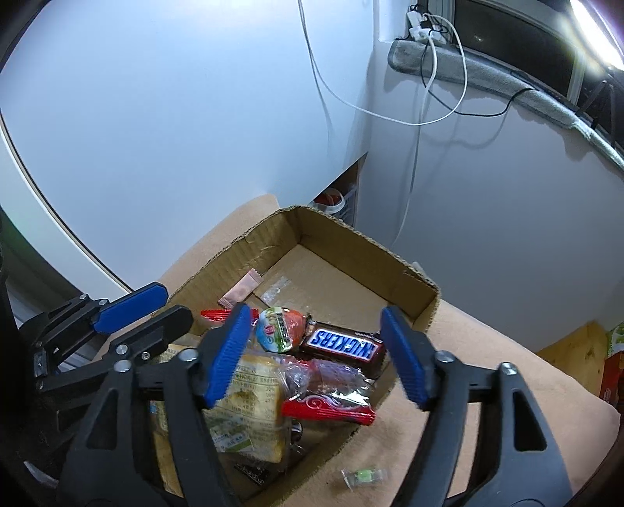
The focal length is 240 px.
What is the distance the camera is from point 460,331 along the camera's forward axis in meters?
0.20

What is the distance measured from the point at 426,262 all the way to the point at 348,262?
0.62 m

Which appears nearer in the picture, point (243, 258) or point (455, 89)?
point (243, 258)

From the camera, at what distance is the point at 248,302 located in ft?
0.77

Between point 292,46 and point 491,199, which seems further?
point 491,199

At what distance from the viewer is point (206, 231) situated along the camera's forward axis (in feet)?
1.02

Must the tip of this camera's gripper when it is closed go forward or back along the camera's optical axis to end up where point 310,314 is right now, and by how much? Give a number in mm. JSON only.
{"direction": "forward", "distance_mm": 92}

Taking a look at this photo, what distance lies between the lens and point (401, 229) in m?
0.73

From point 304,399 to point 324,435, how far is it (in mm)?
80

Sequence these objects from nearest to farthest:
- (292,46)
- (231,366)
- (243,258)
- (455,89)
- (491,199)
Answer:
(231,366), (243,258), (292,46), (455,89), (491,199)

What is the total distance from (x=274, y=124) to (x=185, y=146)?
0.14m

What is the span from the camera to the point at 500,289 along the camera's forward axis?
58.0 centimetres

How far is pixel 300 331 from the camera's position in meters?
0.20

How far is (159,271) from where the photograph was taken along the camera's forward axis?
268mm

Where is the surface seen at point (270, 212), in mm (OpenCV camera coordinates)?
(-60, -48, 330)

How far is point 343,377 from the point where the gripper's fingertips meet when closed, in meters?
0.05

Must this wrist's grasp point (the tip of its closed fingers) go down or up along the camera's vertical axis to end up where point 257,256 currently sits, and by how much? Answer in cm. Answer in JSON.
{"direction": "up", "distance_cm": 2.6}

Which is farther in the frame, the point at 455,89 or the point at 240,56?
the point at 455,89

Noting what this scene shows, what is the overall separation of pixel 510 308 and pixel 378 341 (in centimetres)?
73.7

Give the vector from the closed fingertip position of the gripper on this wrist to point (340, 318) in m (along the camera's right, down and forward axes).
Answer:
(0.024, 0.030, 0.087)

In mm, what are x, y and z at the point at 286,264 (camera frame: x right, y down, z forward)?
(-29, 19, 256)

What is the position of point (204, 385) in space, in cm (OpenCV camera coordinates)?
(-3.4, 4.4, 6.1)

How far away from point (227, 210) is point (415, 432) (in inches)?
13.75

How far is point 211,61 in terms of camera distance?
18.6 centimetres

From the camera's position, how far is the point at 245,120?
27.3 centimetres

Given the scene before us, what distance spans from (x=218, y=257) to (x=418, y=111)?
0.52 m

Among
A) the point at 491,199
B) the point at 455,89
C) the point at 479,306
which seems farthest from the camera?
the point at 479,306
